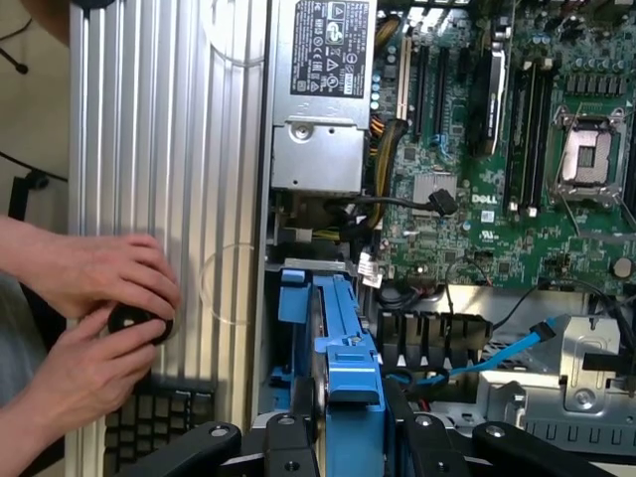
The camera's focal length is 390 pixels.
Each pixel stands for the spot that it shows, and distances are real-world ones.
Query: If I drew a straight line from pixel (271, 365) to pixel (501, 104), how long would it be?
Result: 11.9 inches.
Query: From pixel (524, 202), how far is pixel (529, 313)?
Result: 5.0 inches.
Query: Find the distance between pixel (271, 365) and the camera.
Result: 13.3 inches.
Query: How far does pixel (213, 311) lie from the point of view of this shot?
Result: 18.1 inches.
